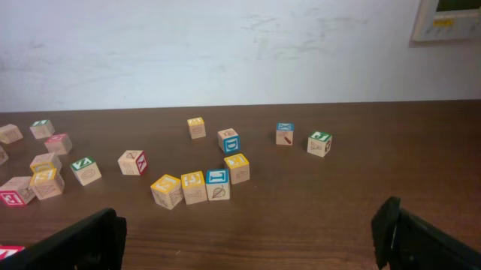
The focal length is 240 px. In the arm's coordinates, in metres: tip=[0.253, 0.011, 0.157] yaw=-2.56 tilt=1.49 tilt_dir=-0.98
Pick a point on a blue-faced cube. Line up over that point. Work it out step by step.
Blue-faced cube: at (228, 136)
Where the gripper would land: below the picture
Error right in the picture ≈ -0.032 m
Error up in the picture ≈ 0.314 m
Picture right, in the arm's axes = (cos(yaw), sin(yaw)) = (cos(-2.56), sin(-2.56)) = (-0.836, -0.549)
Picture up, in the arm's axes = (-sin(yaw), cos(yaw)) = (0.549, -0.836)
Move = error right * picture right + error up * picture up = -0.032 * (-0.836, -0.549) + 0.314 * (0.549, -0.836) = (0.199, -0.245) m
Goal = tip + move = (0.253, 0.011) + (0.199, -0.245) = (0.452, -0.234) m
Length of the move = sqrt(0.199^2 + (-0.245)^2) = 0.316 m
Lined up before moving (within 0.02 m)? 0.316 >= 0.02, so no
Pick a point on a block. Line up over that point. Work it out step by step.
Block: at (167, 193)
Where the gripper would land: below the picture
Error right in the picture ≈ -0.105 m
Error up in the picture ≈ 0.174 m
Picture right, in the arm's axes = (cos(yaw), sin(yaw)) = (cos(-2.56), sin(-2.56)) = (-0.836, -0.549)
Picture up, in the arm's axes = (-sin(yaw), cos(yaw)) = (0.549, -0.836)
Move = error right * picture right + error up * picture up = -0.105 * (-0.836, -0.549) + 0.174 * (0.549, -0.836) = (0.183, -0.088) m
Goal = tip + move = (0.253, 0.011) + (0.183, -0.088) = (0.436, -0.077) m
Length of the move = sqrt(0.183^2 + (-0.088)^2) = 0.203 m
Lined up before moving (within 0.02 m)? 0.203 >= 0.02, so no
